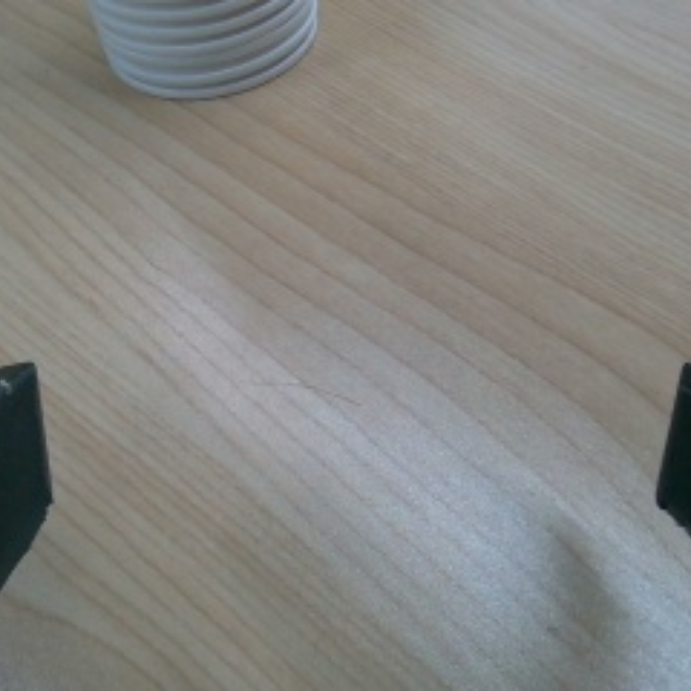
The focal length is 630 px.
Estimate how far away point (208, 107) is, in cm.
19.4
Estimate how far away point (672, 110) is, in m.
0.172
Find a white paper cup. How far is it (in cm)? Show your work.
Position in the image: (191, 50)
Edges: (105, 48), (309, 48)
Size in the image = 309 - 105 = 204 px
Physical size ~ 6.4 cm
Depth = focal length * physical size / size in the image = 630 * 6.4 / 204 = 19.8 cm
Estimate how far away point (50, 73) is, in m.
0.213
